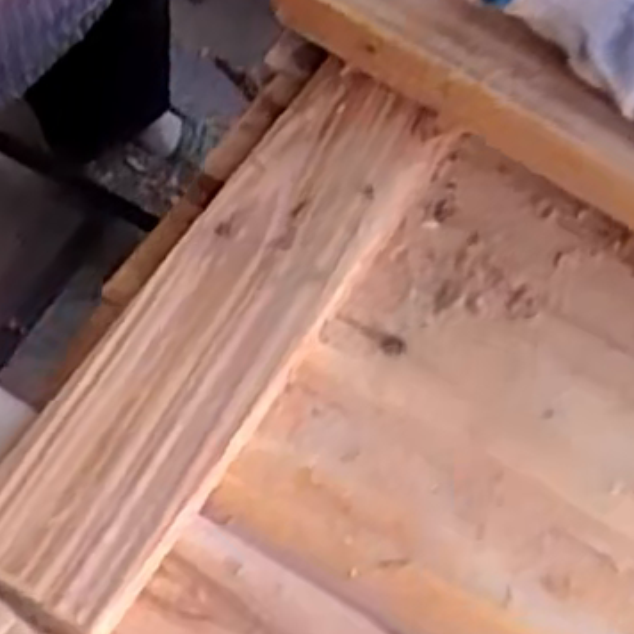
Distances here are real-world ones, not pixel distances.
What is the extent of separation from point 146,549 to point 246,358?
0.092 metres

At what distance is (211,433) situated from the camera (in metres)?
0.484

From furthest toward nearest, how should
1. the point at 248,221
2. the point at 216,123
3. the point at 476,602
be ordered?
the point at 216,123, the point at 248,221, the point at 476,602

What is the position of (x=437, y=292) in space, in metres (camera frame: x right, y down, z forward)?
(0.053, -0.011, 0.544)

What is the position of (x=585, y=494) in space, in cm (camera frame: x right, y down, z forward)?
(10.9, 7.2, 50.4)

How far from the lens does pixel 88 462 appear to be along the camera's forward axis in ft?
1.551

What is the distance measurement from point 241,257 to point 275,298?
2.4 cm

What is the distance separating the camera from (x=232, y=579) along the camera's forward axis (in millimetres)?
471

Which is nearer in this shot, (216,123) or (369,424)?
(369,424)

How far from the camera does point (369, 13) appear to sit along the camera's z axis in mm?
550

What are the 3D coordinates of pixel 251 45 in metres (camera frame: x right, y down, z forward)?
(-0.072, -0.297, 1.334)

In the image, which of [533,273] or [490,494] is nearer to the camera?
[490,494]

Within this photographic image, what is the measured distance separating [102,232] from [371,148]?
0.711 m

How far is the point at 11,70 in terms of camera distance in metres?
0.697

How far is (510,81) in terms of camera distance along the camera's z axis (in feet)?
1.758

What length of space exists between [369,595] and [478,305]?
5.57 inches

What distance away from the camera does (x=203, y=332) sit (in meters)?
0.505

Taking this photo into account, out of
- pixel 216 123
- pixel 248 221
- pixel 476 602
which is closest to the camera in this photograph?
pixel 476 602

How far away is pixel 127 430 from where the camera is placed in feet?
1.573

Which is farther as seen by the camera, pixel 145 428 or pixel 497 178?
pixel 497 178

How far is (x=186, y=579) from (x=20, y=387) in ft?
2.286

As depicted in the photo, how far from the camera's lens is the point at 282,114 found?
0.571m

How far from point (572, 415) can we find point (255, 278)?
0.145 metres
